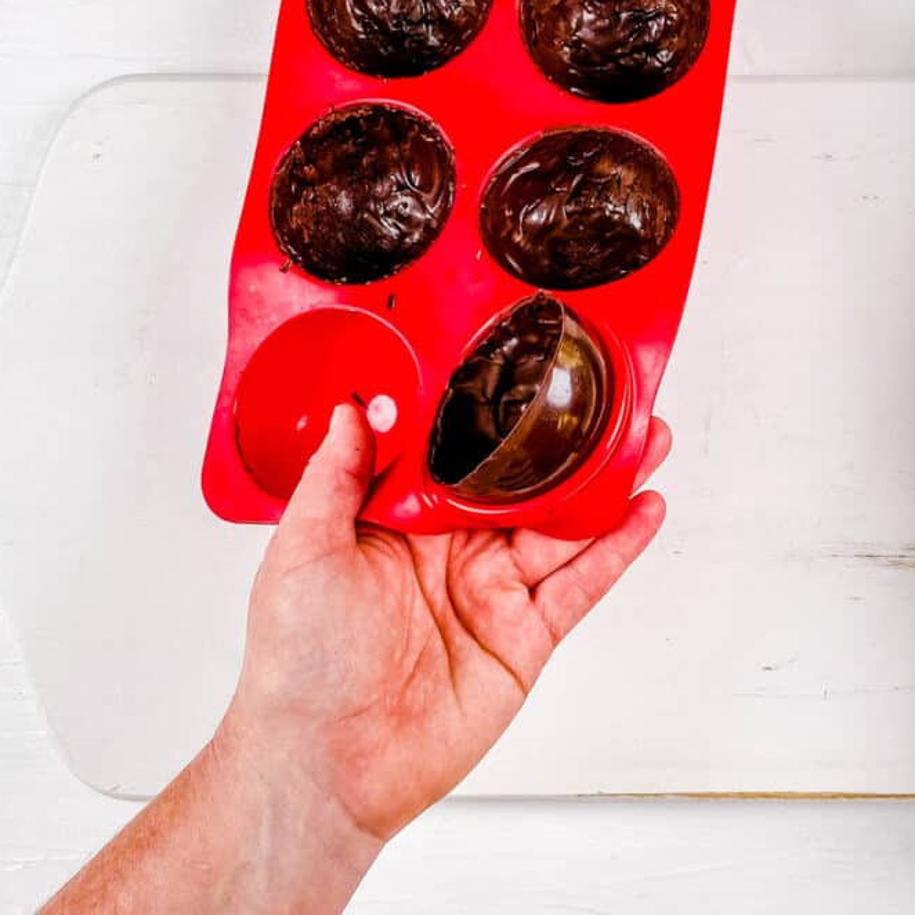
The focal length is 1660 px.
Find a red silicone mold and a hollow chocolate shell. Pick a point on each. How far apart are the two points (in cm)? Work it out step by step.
Red silicone mold: pixel (456, 271), depth ≈ 61.2 cm
Hollow chocolate shell: pixel (521, 407), depth ≈ 58.6 cm
Difference in the image plane ≈ 5.6 cm
Depth difference = 61.2 - 58.6 = 2.6 cm
Straight-line distance = sqrt(difference in the image plane^2 + depth difference^2) = sqrt(5.6^2 + 2.6^2) = 6.2 cm
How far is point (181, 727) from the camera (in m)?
0.668
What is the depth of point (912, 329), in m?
0.655
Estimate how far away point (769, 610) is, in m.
0.655
